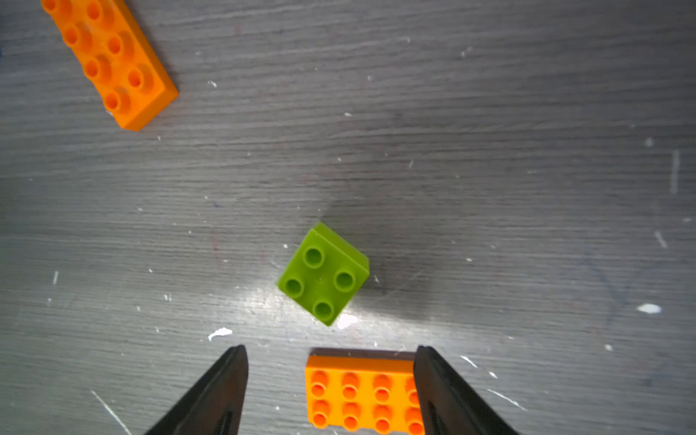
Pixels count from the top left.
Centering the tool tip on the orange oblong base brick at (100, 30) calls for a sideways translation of 112 mm to the left.
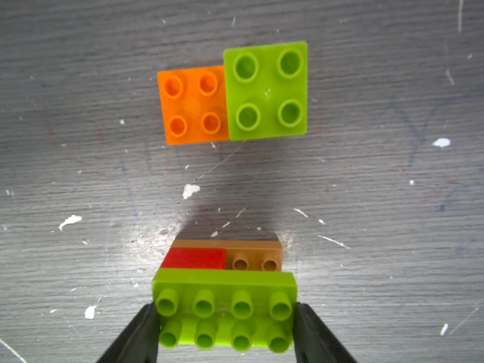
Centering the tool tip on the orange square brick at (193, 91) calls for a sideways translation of 19 mm to the left.
